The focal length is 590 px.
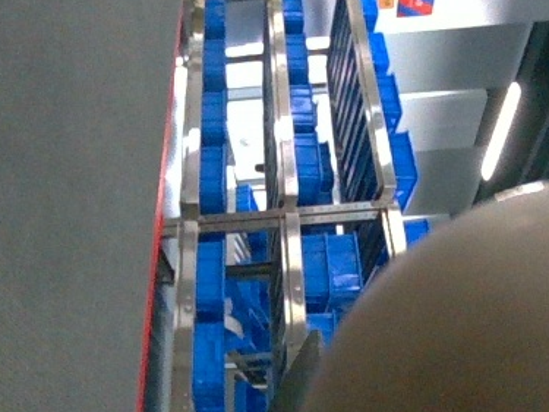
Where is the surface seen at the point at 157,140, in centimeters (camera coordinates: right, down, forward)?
(-14.4, -8.2, 73.7)

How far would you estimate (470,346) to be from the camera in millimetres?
68

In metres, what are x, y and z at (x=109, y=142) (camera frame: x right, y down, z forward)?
(-0.150, -0.057, 0.545)

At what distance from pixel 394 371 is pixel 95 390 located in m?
0.44

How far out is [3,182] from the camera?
346mm

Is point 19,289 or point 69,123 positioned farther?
point 69,123

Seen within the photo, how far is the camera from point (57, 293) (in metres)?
0.41

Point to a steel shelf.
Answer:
(280, 210)

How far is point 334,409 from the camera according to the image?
0.257ft

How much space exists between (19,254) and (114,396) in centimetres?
20.0

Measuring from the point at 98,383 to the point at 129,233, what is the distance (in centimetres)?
16.0

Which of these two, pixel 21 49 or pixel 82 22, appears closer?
pixel 21 49

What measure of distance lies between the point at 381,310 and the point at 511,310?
1.8 centimetres

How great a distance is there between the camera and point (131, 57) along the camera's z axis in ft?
2.11

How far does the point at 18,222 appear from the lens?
36.1cm

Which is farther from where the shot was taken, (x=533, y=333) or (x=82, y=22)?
(x=82, y=22)

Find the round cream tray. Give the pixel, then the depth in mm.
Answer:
[543,371], 63 mm

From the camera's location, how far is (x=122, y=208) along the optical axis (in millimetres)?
569

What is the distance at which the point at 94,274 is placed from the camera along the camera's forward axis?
0.48 m
